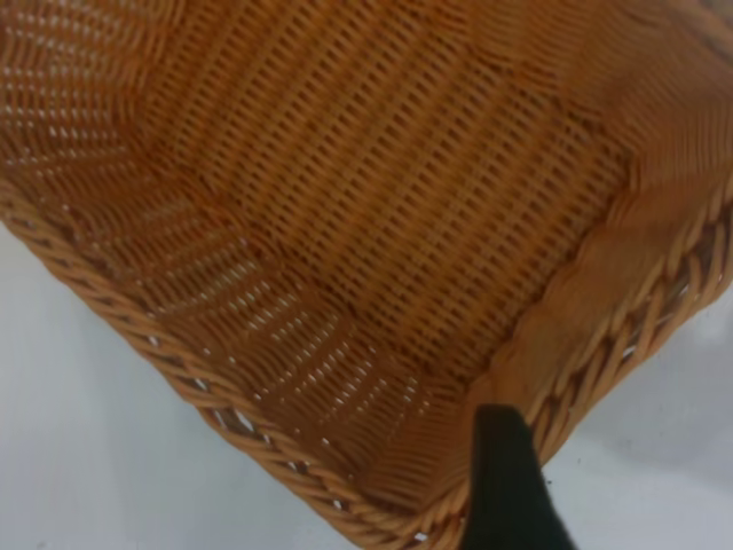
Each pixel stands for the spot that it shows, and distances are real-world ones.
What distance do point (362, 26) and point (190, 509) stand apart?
24.8 cm

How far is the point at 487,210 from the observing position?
0.961 ft

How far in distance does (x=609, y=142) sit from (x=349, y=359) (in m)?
0.138

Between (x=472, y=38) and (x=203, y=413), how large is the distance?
18.6 centimetres

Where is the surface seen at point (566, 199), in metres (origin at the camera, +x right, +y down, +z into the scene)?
(0.083, -0.033, 0.283)

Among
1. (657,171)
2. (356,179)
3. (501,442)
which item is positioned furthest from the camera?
(356,179)

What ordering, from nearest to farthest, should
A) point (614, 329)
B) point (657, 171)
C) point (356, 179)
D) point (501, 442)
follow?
point (501, 442), point (614, 329), point (657, 171), point (356, 179)

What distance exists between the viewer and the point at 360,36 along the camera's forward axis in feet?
1.023

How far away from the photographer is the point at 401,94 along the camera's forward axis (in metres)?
0.306

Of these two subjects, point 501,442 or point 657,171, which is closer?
point 501,442

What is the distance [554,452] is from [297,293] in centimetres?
14.6

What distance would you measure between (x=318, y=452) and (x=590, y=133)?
0.165 meters

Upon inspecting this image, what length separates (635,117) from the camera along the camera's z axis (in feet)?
0.865

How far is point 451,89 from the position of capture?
0.986 ft

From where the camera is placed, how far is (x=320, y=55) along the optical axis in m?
0.317

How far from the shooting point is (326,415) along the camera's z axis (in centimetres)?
26.8

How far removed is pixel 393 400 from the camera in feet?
0.951

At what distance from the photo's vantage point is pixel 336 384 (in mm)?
285

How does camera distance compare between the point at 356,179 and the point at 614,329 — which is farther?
the point at 356,179

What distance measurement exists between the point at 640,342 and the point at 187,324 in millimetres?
166

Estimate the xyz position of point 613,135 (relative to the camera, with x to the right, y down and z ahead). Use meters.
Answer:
(0.100, -0.057, 0.278)

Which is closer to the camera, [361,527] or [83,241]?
[361,527]

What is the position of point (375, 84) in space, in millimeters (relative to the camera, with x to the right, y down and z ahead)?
(6, -87, 309)
